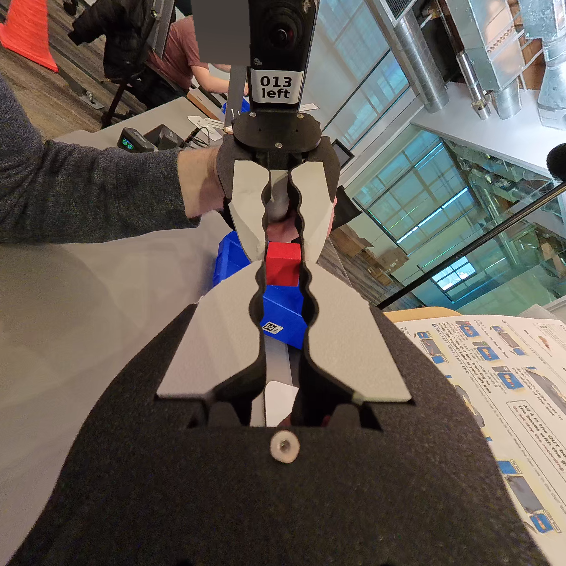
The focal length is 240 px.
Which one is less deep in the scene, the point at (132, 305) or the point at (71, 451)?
The point at (71, 451).
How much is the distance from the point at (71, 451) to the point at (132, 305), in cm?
35.9 cm.
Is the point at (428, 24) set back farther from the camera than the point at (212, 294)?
Yep.
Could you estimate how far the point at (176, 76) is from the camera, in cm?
172.6 cm.
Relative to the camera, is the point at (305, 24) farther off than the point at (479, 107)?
Nope.
